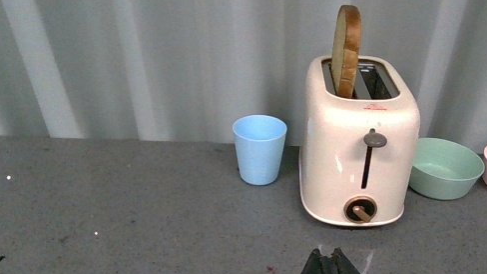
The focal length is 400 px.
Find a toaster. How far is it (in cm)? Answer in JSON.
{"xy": [361, 136], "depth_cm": 43.0}
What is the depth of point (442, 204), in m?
0.574
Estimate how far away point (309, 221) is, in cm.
53.1
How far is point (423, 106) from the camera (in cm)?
65.8
